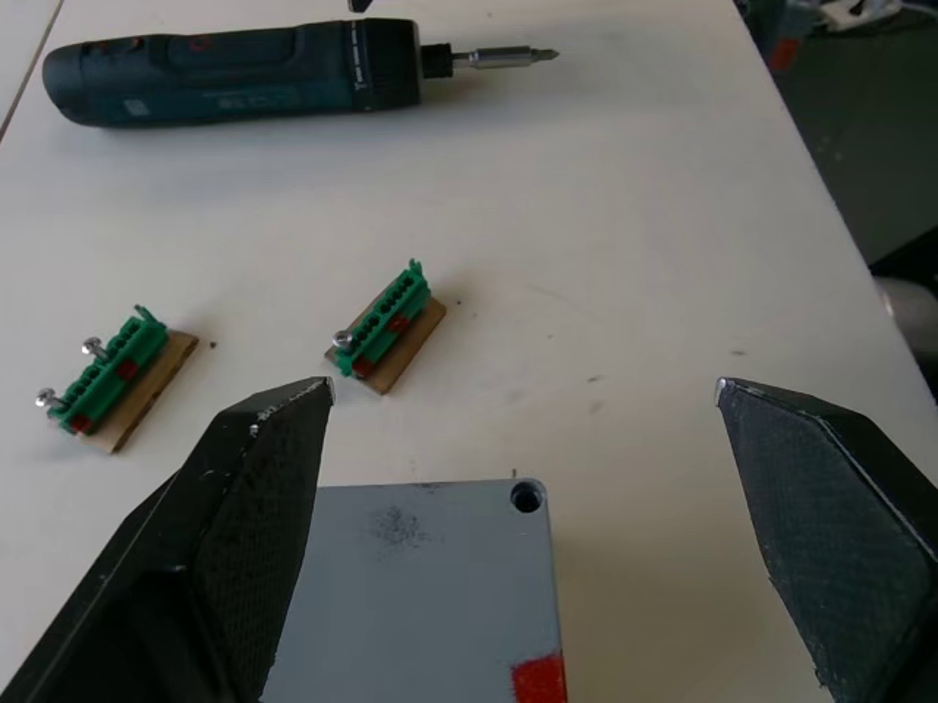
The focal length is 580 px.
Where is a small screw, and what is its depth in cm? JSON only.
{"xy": [93, 347], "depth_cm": 19.5}
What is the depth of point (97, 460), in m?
0.200
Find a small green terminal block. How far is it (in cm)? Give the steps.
Pixel: (103, 384)
Endpoints: (59, 423), (150, 314)
Size in pixels = sqrt((150 - 59)^2 + (423 - 314)^2) = 142 px
Real size: about 4.7 cm
Distance from the camera = focal length * real size / size in pixels = 580 * 4.7 / 142 = 19.2 cm
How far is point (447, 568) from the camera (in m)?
0.127
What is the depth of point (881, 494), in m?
0.063
